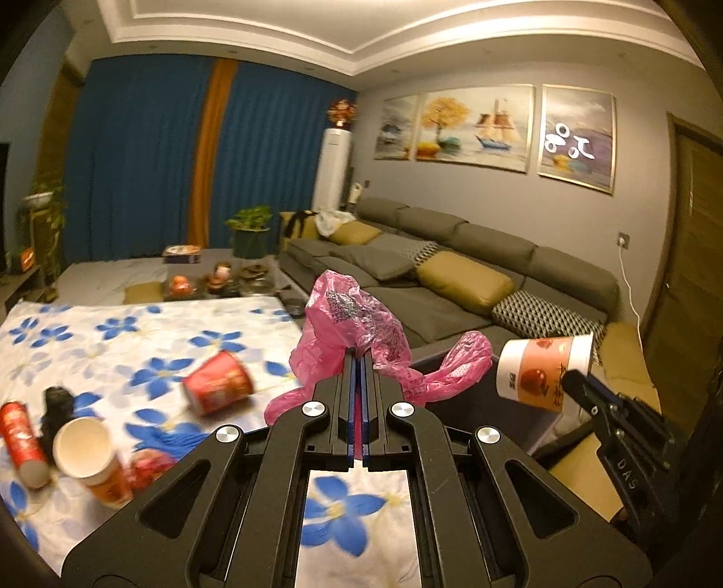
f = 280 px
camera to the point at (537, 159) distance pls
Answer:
1540 mm
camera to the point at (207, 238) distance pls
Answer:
2869 mm
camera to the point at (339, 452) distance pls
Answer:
67 mm
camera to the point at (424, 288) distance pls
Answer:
1852 mm
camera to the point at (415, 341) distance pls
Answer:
1279 mm
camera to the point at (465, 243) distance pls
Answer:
1916 mm
